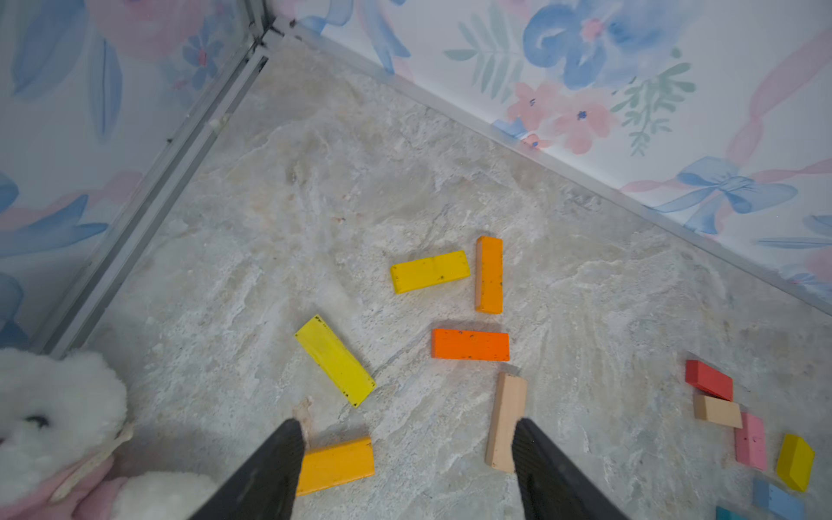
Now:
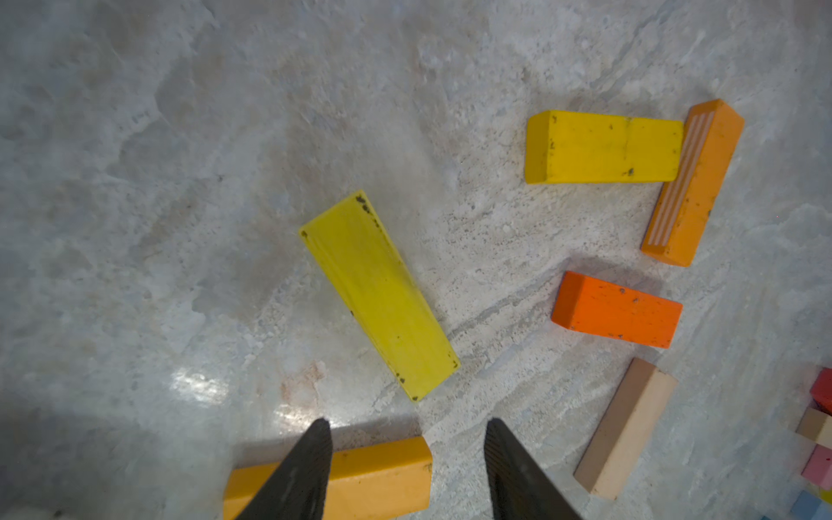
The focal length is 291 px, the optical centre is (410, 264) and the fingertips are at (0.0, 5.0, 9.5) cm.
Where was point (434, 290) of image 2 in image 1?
[360, 352]
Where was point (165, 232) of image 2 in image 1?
[245, 347]
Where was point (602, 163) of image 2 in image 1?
[425, 277]
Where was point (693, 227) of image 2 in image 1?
[493, 293]
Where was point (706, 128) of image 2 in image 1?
[480, 248]
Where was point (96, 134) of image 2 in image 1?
[225, 317]
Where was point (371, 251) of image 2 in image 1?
[324, 337]
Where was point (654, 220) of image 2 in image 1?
[476, 294]
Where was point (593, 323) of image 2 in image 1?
[449, 352]
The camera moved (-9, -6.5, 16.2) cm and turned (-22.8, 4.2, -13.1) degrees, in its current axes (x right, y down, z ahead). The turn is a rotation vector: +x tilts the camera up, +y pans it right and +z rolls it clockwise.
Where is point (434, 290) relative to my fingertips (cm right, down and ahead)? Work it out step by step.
In image 1: (360, 352)
Lens distortion: small
Corrected for the turn = (360, 352) rotated by (22.8, -4.2, 13.1) degrees = (334, 219)
Parallax in x = 334 - 434 = -100 px
Pixels from centre = 334 - 410 = -76 px
Depth = (focal length * move right - pixels from centre * move ahead) / parallax = (291 * (-9) - (-76) * 16.2) / (-100) = (-2619 - (-1231.2)) / (-100) = -1387.8 / (-100) = 13.9 cm
Right of the camera = (x - centre x) * depth / focal length = (434 - 410) * 13.9 / 291 = 1.1 cm
Down from the camera = (y - centre y) * depth / focal length = (290 - 264) * 13.9 / 291 = 1.2 cm
From the fingertips = (right, down, depth) - fingertips = (1.1, 1.2, 13.9) - (0.0, 5.0, 9.5) = (1.1, -3.8, 4.4) cm
Is that point where the fingertips would close? no
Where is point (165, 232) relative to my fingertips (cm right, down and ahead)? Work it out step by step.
In image 1: (245, 347)
Lens distortion: small
Corrected for the turn = (245, 347) rotated by (22.8, -4.2, 13.1) degrees = (215, 187)
Parallax in x = 215 - 165 = 50 px
Pixels from centre = 215 - 410 = -195 px
Depth = (focal length * move right - pixels from centre * move ahead) / parallax = (291 * (-9) - (-195) * 16.2) / 50 = (-2619 - (-3159)) / 50 = 540 / 50 = 10.8 cm
Right of the camera = (x - centre x) * depth / focal length = (165 - 410) * 10.8 / 291 = -9.1 cm
Down from the camera = (y - centre y) * depth / focal length = (232 - 264) * 10.8 / 291 = -1.2 cm
From the fingertips = (right, down, depth) - fingertips = (-9.1, -1.2, 10.8) - (0.0, 5.0, 9.5) = (-9.1, -6.2, 1.3) cm
Is that point where the fingertips would close? no
